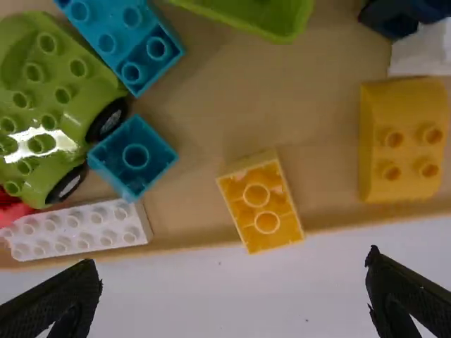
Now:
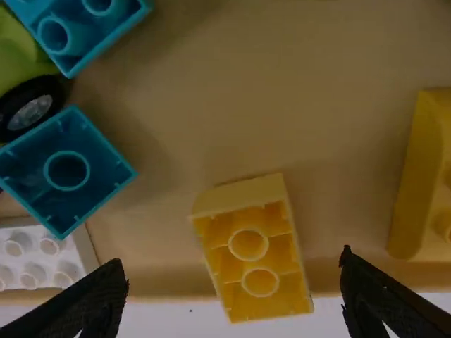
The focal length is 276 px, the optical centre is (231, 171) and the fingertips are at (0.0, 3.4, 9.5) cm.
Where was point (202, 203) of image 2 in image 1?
[224, 170]
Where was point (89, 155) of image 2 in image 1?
[148, 145]
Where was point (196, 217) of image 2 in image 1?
[221, 178]
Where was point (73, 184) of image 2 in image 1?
[140, 164]
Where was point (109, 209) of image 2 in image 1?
[157, 185]
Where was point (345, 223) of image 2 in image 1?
[324, 178]
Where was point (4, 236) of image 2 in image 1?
[88, 210]
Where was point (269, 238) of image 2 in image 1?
[270, 190]
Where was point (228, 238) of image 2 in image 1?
[243, 191]
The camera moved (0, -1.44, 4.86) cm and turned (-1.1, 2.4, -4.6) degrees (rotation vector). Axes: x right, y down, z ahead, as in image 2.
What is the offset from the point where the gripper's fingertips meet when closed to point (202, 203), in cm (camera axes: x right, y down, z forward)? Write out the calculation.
In image 1: (224, 170)
Lens distortion: small
Without the rotation = (224, 170) rotated by (1.1, -2.4, 4.6) degrees = (213, 164)
Disparity in y = 164 - 203 = -39 px
Pixels from centre = 164 - 171 = -7 px
Depth = (focal length * move down - pixels from centre * move ahead) / disparity = (276 * (-1.44) - (-7) * 4.86) / (-39) = (-397.44 - (-34.02)) / (-39) = -363.42 / (-39) = 9.3 cm
Right of the camera = (x - centre x) * depth / focal length = (202 - 231) * 9.3 / 276 = -1.0 cm
Down from the camera = (y - centre y) * depth / focal length = (203 - 171) * 9.3 / 276 = 1.1 cm
Offset = (right, down, depth) - fingertips = (-1.0, 1.1, 9.3) - (0.0, 3.4, 9.5) = (-1.0, -2.3, -0.2) cm
Between the fingers? no
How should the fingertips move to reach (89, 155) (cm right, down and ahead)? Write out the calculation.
In image 1: (148, 145)
Lens distortion: small
Without the rotation = (148, 145) rotated by (1.1, -2.4, 4.6) degrees = (138, 132)
Disparity in x = 138 - 89 = 49 px
Pixels from centre = 138 - 231 = -93 px
Depth = (focal length * move right - pixels from centre * move ahead) / disparity = (276 * 0 - (-93) * 4.86) / 49 = (0 - (-451.98)) / 49 = 451.98 / 49 = 9.2 cm
Right of the camera = (x - centre x) * depth / focal length = (89 - 231) * 9.2 / 276 = -4.7 cm
Down from the camera = (y - centre y) * depth / focal length = (155 - 171) * 9.2 / 276 = -0.5 cm
Offset = (right, down, depth) - fingertips = (-4.7, -0.5, 9.2) - (0.0, 3.4, 9.5) = (-4.7, -3.9, -0.3) cm
Between the fingers? no
